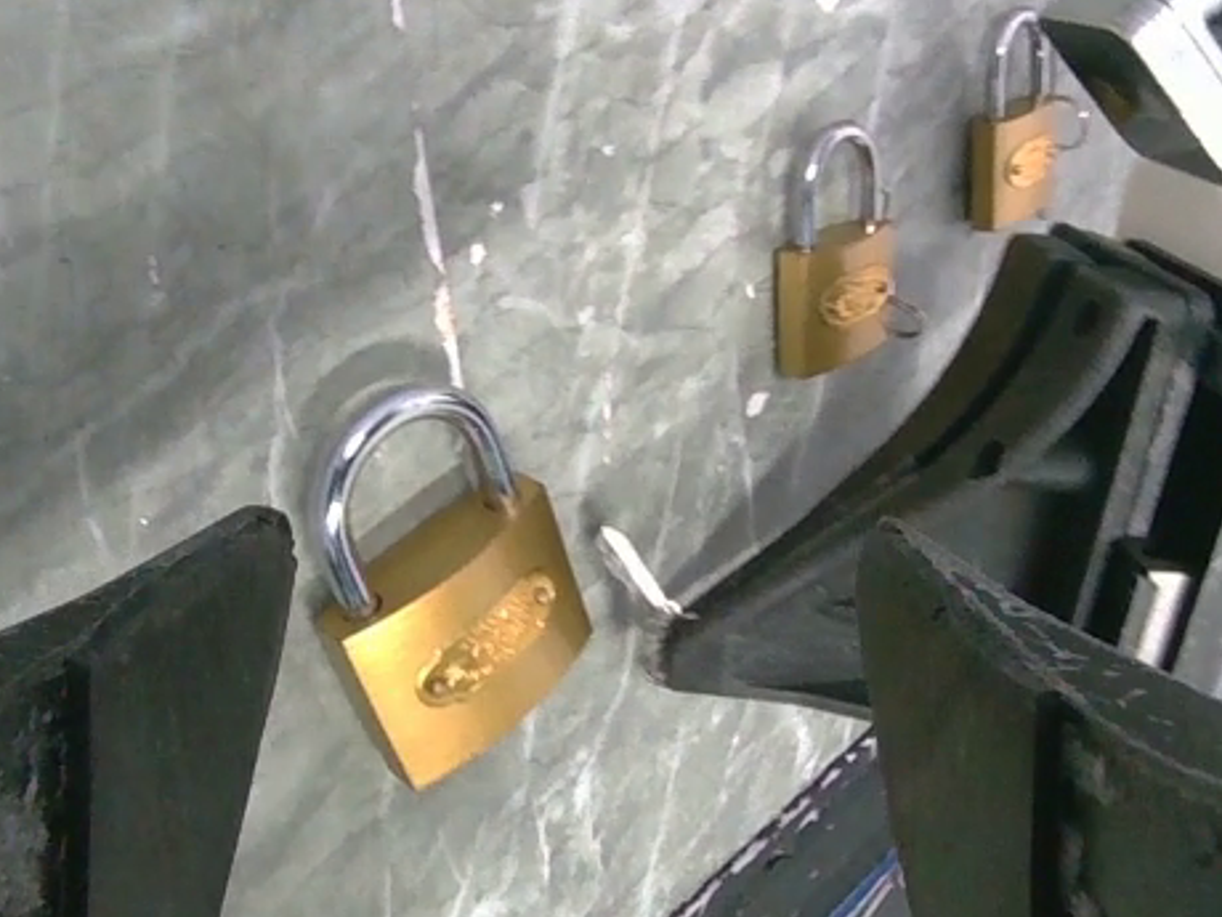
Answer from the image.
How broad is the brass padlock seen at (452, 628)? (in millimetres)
Approximately 46 millimetres.

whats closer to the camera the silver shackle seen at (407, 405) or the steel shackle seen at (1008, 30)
The silver shackle, by the look of it.

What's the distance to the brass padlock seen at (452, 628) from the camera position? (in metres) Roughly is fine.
Around 0.20 metres.

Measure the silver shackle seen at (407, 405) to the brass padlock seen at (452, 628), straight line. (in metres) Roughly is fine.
Looks like 0.04 metres.

